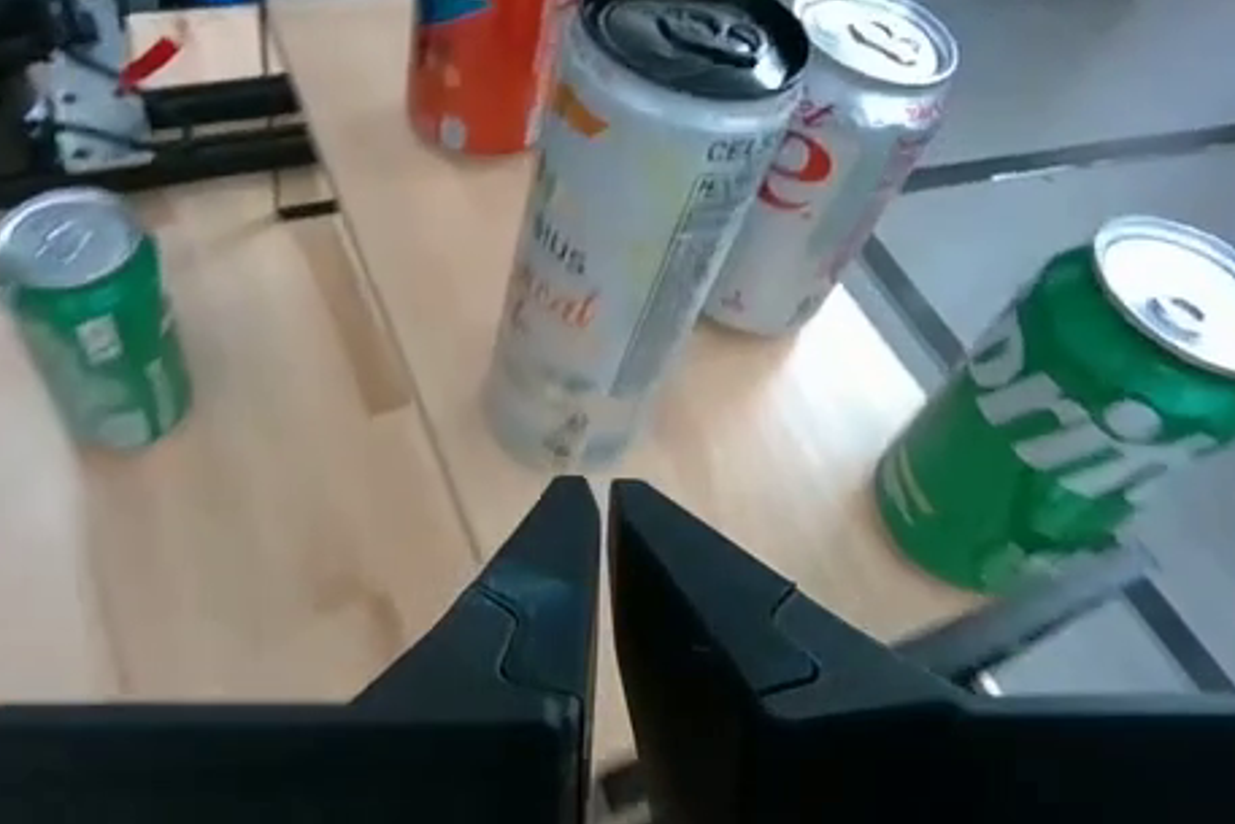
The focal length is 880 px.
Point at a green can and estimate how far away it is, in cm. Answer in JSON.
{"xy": [1125, 371], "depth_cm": 21.6}
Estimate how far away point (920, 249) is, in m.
1.97
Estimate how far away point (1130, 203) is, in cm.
220.8
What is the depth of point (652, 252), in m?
0.21
